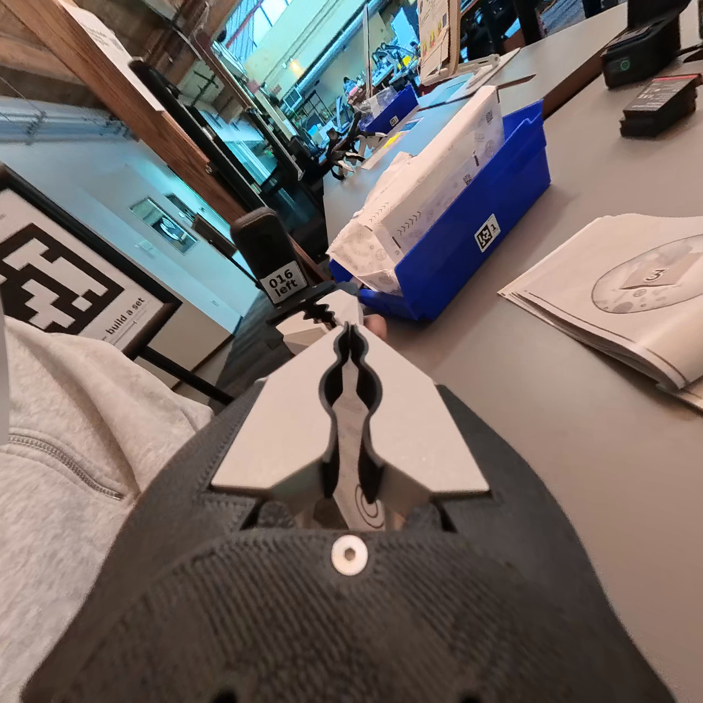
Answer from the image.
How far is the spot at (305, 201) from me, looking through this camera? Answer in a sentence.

The distance between the lens and the spot at (305, 201) is 2.10 m.

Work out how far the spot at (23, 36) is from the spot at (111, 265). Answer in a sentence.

From the spot at (23, 36) to the spot at (111, 265) it is 4.82 m.

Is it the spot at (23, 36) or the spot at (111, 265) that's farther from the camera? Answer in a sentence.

Of the spot at (23, 36) and the spot at (111, 265), the more distant from the viewpoint is the spot at (23, 36).

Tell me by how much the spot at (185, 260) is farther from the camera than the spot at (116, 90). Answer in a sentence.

The spot at (185, 260) is farther from the camera than the spot at (116, 90) by 2.95 m.

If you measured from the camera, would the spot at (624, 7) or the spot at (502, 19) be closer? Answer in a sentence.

For the spot at (624, 7) versus the spot at (502, 19), closer to the camera is the spot at (624, 7).

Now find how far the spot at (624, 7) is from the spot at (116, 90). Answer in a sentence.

The spot at (116, 90) and the spot at (624, 7) sit about 1.81 m from each other.

